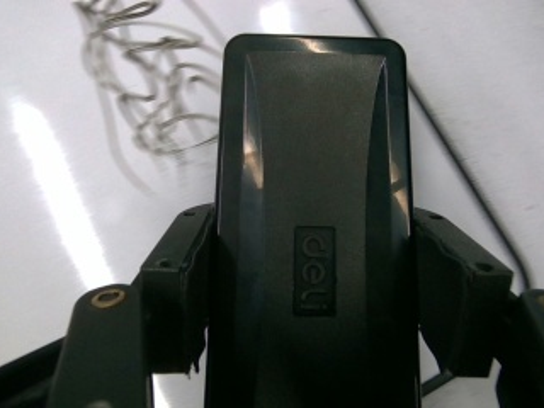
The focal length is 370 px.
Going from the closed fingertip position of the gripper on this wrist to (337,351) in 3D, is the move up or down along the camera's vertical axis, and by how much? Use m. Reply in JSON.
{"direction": "down", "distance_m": 0.022}

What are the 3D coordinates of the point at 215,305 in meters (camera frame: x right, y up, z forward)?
(-0.012, -0.021, 0.076)

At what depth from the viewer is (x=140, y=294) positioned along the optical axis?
0.202 feet

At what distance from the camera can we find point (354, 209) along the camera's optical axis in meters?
0.080

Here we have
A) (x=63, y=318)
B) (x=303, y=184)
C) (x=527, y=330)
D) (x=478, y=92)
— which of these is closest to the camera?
(x=527, y=330)

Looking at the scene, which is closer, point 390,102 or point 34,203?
point 390,102

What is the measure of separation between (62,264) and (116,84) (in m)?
0.061

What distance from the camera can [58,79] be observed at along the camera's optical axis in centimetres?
12.3

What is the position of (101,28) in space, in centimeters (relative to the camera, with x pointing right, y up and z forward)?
(-5.9, 6.1, 12.7)

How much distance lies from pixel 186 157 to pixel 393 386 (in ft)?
0.285

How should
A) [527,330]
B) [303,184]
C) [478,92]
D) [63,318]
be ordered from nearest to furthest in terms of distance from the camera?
[527,330], [303,184], [63,318], [478,92]

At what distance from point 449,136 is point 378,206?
63 mm

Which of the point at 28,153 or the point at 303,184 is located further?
the point at 28,153

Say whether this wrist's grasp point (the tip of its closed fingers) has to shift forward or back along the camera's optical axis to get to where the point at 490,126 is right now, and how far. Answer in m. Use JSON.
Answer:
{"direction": "forward", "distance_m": 0.018}

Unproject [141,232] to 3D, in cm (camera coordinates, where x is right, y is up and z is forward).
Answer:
(-4.1, -0.9, 11.5)

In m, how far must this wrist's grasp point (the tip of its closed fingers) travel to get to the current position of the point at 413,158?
0.046

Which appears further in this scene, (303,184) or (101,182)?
(101,182)

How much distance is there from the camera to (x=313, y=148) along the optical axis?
0.083m

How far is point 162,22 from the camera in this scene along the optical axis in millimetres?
129

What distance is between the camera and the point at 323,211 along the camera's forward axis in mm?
80

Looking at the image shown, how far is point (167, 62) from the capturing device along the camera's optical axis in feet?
0.413

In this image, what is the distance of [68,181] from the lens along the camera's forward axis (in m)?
0.117

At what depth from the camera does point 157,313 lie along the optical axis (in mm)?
63

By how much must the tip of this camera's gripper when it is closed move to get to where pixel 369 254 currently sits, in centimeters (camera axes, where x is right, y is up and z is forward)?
(1.2, -0.4, -3.5)

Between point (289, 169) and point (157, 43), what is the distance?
7.9 cm

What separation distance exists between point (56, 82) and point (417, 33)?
12.9 centimetres
